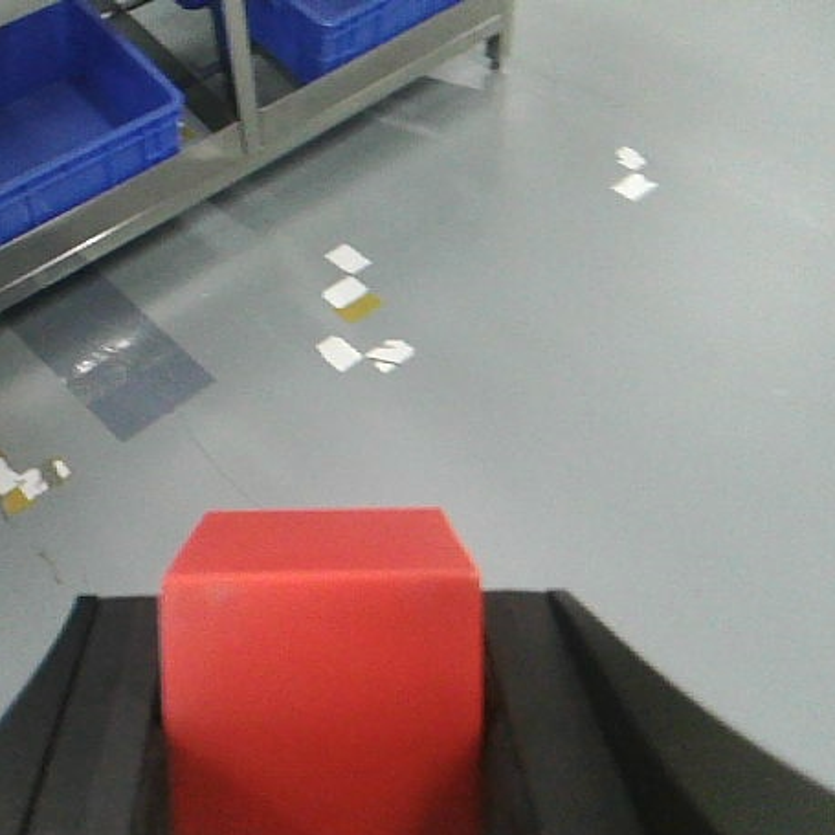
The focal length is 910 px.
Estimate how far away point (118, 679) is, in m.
0.100
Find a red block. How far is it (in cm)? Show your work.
Pixel: (323, 632)
Opposite edges: (164, 695), (482, 692)
Size in the image = sqrt((482 - 164)^2 + (695 - 692)^2) = 318 px
Actual size ≈ 3.5 cm
Depth = focal length * actual size / size in the image = 910 * 3.5 / 318 = 10.0 cm
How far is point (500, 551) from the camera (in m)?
1.252
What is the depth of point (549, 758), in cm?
8.8
